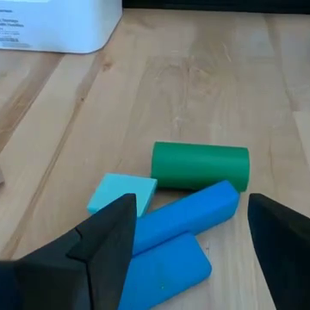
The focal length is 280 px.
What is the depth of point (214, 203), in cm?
16.0
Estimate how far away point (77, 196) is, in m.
0.188
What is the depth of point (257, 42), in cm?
32.6
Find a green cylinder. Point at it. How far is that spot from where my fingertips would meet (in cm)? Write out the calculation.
Where the fingertips would meet: pixel (193, 204), depth ≈ 10.9 cm
Green cylinder: pixel (201, 165), depth ≈ 17.4 cm
Forward = object depth - fingertip depth = 17.4 - 10.9 = 6.5 cm
Right of the fingertips ≈ 1.1 cm
Down from the fingertips ≈ -1.3 cm
Total distance = sqrt(forward^2 + right^2 + down^2) = sqrt(6.5^2 + 1.1^2 + (-1.3)^2) = 6.7 cm
